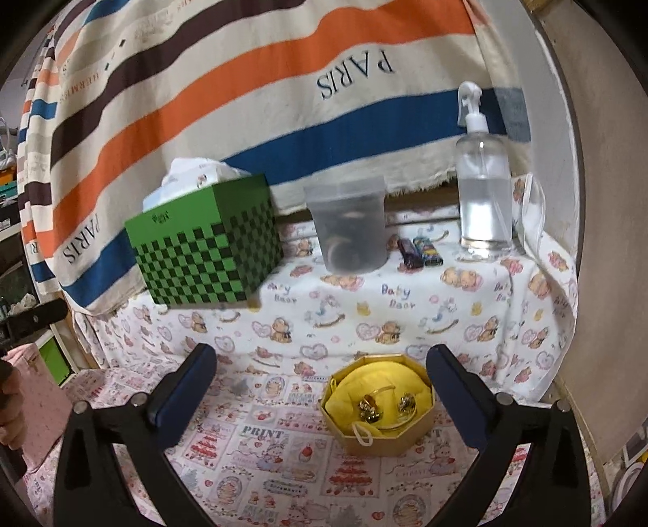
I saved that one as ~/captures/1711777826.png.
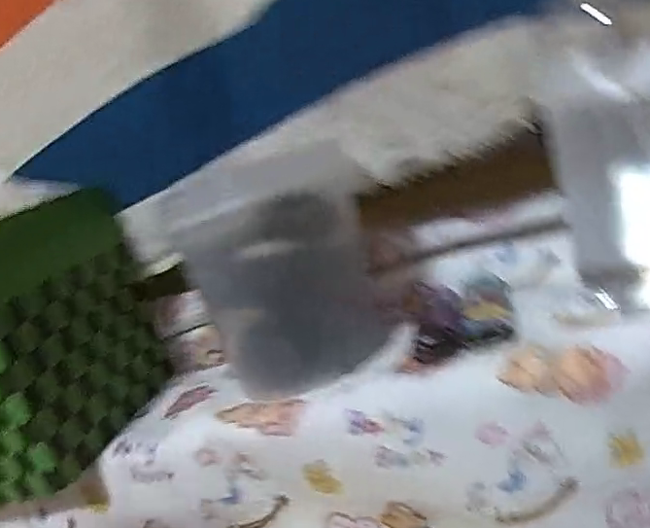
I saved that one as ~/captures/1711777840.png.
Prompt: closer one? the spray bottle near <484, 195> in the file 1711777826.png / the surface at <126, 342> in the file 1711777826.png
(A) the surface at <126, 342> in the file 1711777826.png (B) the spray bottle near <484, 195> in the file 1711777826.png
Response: (B)

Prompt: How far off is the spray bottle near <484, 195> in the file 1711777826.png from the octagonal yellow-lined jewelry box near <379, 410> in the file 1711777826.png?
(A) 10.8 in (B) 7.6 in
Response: (A)

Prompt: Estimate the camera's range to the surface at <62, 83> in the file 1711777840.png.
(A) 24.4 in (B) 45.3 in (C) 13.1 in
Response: (C)

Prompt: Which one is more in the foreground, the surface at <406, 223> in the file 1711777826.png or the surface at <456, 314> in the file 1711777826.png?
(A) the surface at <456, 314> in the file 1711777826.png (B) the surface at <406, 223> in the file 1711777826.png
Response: (A)

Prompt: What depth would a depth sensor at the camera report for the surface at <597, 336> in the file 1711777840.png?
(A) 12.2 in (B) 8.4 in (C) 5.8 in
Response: (B)

